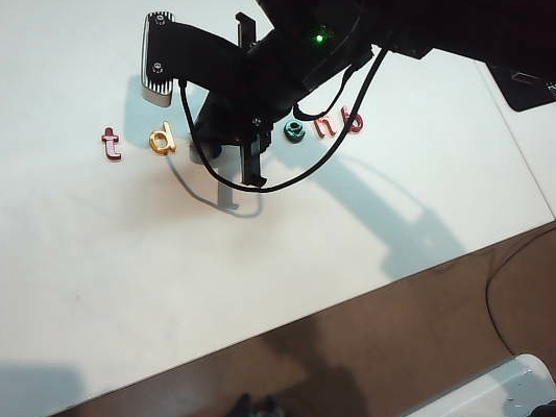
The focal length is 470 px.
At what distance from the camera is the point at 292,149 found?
52.5 centimetres

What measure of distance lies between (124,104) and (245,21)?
0.146 meters

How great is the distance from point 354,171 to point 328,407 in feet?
2.741

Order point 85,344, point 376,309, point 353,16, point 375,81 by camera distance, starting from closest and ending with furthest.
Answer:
point 353,16, point 85,344, point 375,81, point 376,309

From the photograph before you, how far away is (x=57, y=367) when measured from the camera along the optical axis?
1.262 feet

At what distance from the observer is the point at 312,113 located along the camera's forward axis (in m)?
0.552

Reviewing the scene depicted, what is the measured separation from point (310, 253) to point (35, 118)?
0.945ft

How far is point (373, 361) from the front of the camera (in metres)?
1.251

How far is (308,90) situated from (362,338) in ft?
3.328

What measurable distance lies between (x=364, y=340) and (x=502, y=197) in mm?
770

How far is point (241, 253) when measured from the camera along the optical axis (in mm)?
463

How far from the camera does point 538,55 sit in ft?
0.815

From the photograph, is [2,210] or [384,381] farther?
[384,381]

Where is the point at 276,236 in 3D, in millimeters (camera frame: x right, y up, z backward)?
(-1, -28, -481)

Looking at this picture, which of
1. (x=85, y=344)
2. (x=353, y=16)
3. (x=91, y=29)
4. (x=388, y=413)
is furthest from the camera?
(x=388, y=413)

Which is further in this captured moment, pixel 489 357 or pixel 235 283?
pixel 489 357

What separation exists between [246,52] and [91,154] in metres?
0.181

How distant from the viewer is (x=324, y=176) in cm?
52.5

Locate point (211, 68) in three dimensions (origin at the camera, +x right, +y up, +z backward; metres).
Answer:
(-0.052, 0.110, -0.380)

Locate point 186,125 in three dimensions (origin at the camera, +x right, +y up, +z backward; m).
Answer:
(-0.094, 0.085, -0.497)

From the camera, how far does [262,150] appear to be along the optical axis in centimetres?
42.8

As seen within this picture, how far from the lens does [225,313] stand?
438 mm

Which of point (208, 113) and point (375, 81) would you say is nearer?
point (208, 113)
